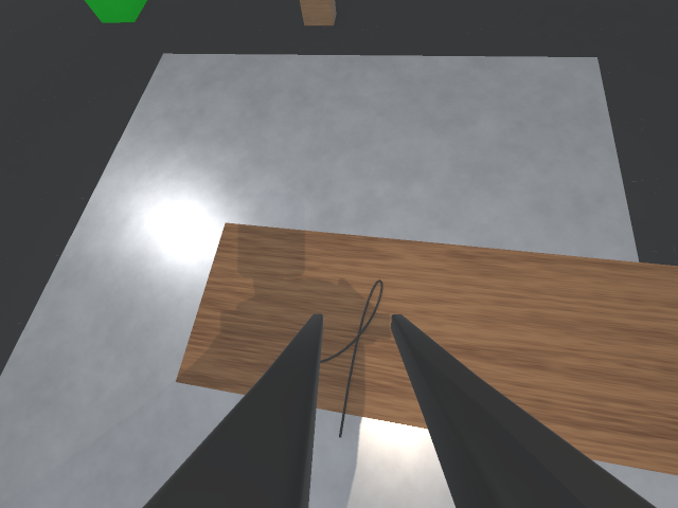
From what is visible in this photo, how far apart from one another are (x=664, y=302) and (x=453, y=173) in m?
0.32

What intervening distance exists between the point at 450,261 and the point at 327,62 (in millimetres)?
475

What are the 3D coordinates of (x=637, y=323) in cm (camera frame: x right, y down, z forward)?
(37.9, 8.8, 37.2)

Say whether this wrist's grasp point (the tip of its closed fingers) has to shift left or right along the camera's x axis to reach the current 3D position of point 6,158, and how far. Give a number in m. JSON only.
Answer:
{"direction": "left", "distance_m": 1.801}

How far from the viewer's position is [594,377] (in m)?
0.36

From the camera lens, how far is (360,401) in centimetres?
37.2

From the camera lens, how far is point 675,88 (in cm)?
130.9

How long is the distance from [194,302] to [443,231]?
39.2 cm

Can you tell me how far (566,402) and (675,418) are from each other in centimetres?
11.4

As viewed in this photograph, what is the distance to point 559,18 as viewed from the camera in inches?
60.35

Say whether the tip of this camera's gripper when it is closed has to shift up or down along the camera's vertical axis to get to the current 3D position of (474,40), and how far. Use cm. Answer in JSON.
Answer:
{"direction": "up", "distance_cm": 115.2}

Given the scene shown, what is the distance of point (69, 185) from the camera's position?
146.6cm

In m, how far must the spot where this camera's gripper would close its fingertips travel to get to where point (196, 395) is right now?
0.37

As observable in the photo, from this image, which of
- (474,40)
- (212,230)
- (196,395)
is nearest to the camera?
(196,395)

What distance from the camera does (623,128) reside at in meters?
1.26

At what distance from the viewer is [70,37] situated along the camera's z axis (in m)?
1.92

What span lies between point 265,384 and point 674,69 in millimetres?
2199

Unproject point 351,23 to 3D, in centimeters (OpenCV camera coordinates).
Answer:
(7.0, -132.7, 168.5)

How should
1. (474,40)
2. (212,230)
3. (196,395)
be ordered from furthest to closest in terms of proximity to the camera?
(474,40)
(212,230)
(196,395)

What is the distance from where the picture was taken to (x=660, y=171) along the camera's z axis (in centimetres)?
117.6

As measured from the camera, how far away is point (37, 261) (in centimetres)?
132.4

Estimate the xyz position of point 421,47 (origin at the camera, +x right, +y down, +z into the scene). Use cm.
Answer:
(43.8, -110.5, 156.1)

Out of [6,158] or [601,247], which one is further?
[6,158]

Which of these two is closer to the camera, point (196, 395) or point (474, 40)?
point (196, 395)

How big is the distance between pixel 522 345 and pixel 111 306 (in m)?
0.60

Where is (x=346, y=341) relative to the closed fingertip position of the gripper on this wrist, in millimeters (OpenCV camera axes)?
(3, 90, 273)
